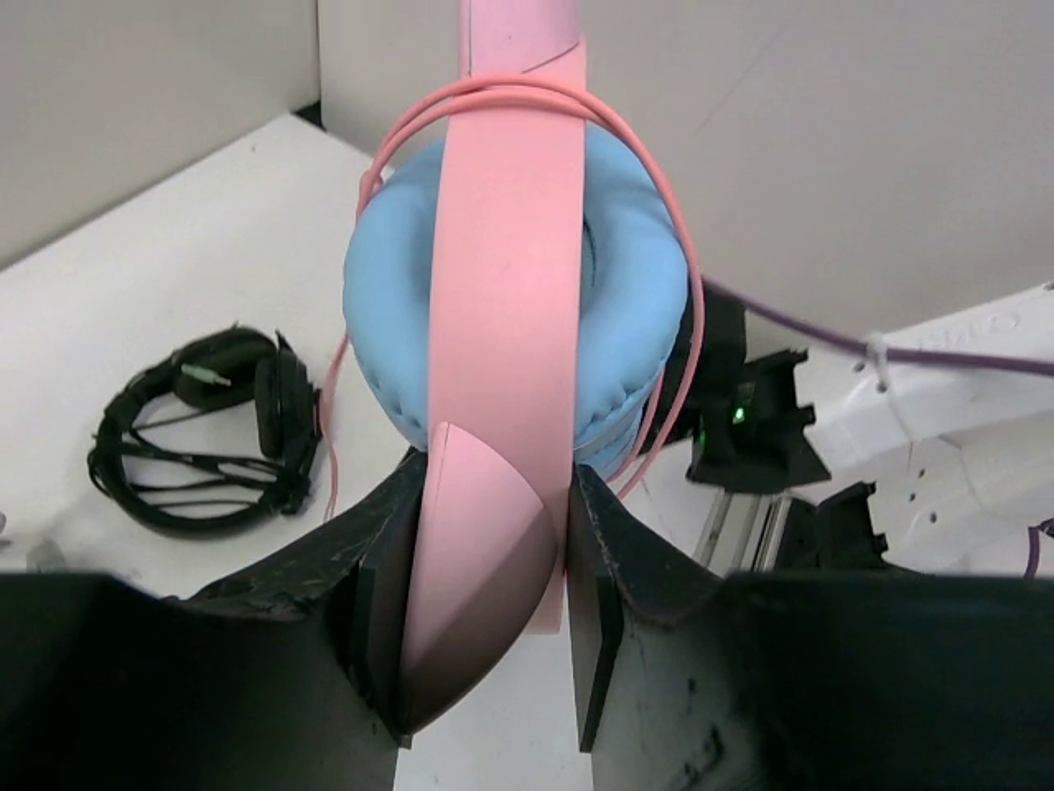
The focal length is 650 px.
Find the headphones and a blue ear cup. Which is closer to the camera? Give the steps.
Headphones: at (236, 366), depth ≈ 53.1 cm
Blue ear cup: at (634, 271), depth ≈ 14.1 cm
Comparison: 14.1 < 53.1
Closer: blue ear cup
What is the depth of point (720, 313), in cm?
34.8
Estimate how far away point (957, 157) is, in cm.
56.3
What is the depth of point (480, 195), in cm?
12.8
